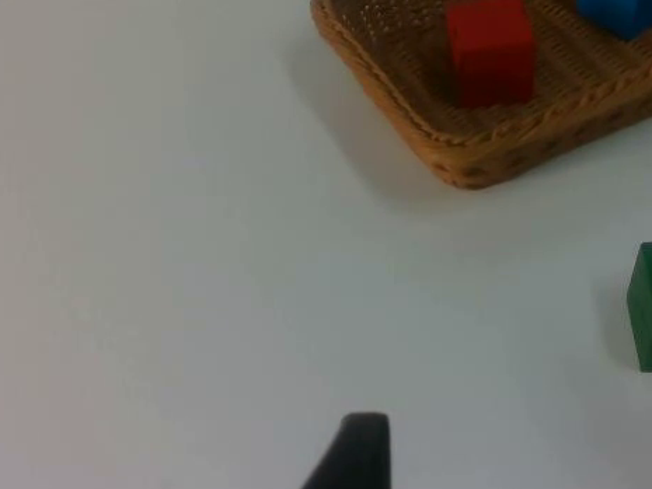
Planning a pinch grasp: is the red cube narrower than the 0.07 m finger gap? Yes.
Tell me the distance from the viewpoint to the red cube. About 0.541 m.
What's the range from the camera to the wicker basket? About 0.596 m.
